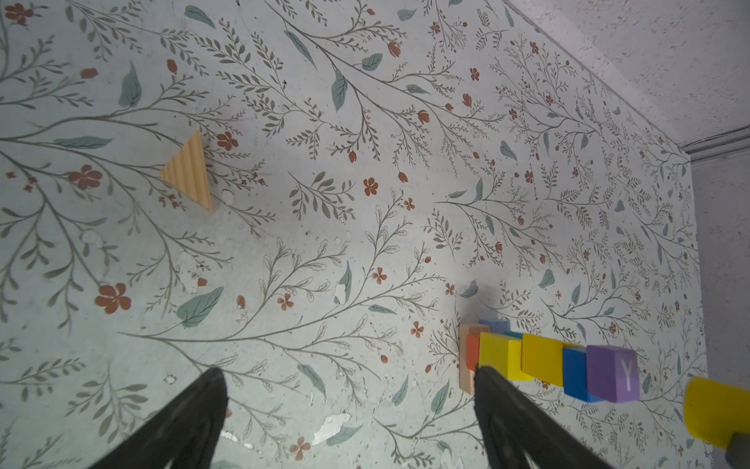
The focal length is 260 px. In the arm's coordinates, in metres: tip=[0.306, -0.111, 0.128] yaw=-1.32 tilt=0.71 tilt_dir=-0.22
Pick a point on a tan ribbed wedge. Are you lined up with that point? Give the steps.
Tan ribbed wedge: at (188, 172)
Where the gripper would land if lowered straight down: (291, 324)
Error right in the image ≈ -0.077 m
Error up in the image ≈ 0.103 m
Image right, in the arm's axes = (cos(yaw), sin(yaw)) = (cos(-1.32), sin(-1.32)) = (0.248, -0.969)
Image up, in the arm's axes = (-sin(yaw), cos(yaw)) = (0.969, 0.248)
Move = error right × image right + error up × image up = -0.077 × (0.248, -0.969) + 0.103 × (0.969, 0.248) = (0.081, 0.100) m
Target = tip + move = (0.306, -0.111) + (0.081, 0.100) = (0.387, -0.011) m
Distance to move = √(0.081² + 0.100²) = 0.129 m
Lined up (within 0.02 m)? 0.129 ≥ 0.02, so no
